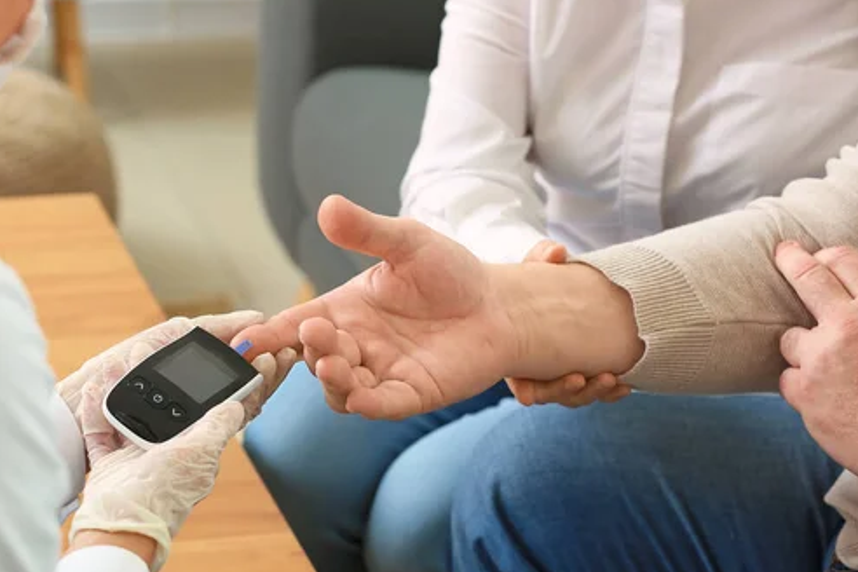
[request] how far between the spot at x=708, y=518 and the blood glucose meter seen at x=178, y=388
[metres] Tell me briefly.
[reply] Roughly 0.35 metres in a straight line.
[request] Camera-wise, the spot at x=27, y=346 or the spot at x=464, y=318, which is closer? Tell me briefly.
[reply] The spot at x=27, y=346, I think.
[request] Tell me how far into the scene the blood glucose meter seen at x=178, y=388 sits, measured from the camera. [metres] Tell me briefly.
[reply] That's 1.17 metres.
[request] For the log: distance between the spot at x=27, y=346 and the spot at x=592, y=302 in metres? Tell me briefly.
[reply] Roughly 0.51 metres.
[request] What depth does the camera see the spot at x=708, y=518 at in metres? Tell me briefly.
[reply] It's roughly 1.28 metres from the lens.
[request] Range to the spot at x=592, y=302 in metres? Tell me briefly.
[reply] Estimated at 1.33 metres.
